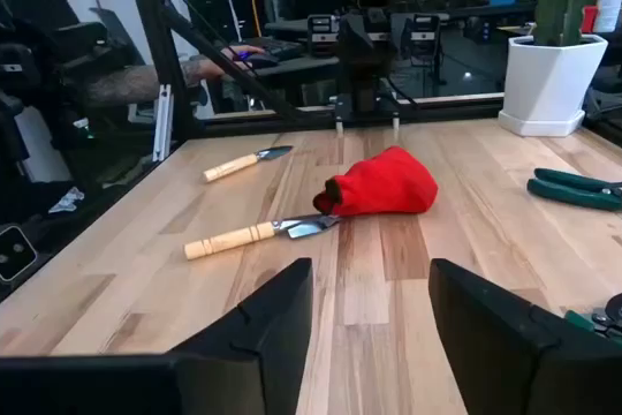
The gap between the jaw tips and the wooden handle seen at (x=241, y=236) is about 309 mm.
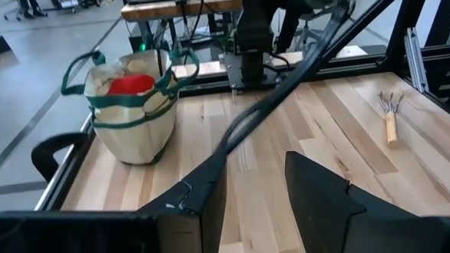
The gap between the jaw tips and the wooden handle seen at (x=392, y=136) is about 428 mm.
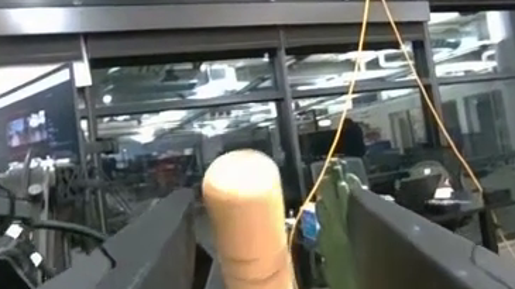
The gap between the jaw tips and the wooden handle seen at (x=241, y=183) is about 18 mm.
